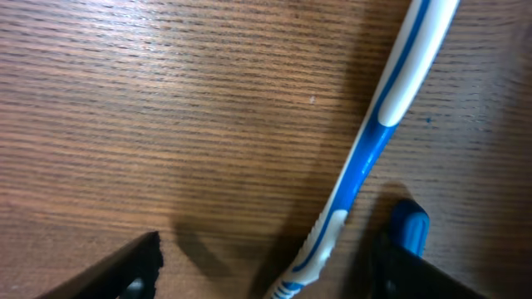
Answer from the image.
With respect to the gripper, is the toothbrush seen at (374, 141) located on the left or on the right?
right
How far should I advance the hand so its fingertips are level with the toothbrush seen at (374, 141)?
6 millimeters
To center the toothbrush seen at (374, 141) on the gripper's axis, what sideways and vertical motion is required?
right 34 millimeters and up 38 millimeters
